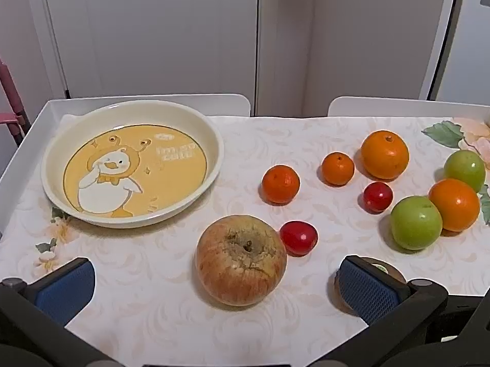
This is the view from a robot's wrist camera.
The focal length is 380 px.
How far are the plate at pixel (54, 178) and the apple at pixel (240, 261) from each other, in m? Estimated: 0.235 m.
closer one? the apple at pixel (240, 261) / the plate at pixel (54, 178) The apple sits closer.
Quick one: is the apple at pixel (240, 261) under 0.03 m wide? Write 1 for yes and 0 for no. 0
